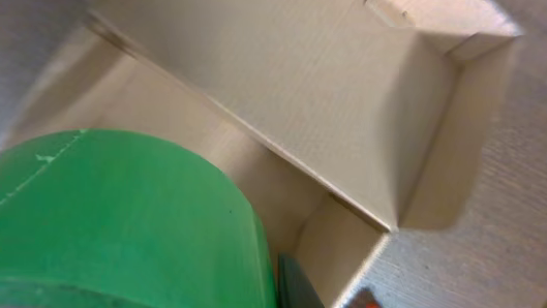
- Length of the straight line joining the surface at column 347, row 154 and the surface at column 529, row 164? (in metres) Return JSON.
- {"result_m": 0.230}
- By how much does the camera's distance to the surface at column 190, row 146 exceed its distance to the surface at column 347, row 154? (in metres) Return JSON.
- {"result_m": 0.077}
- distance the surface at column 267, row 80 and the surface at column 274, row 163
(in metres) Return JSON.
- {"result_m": 0.110}
